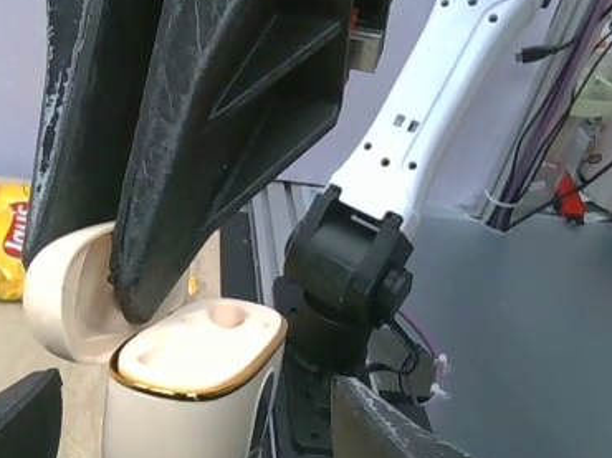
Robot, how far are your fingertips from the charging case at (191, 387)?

52 mm.

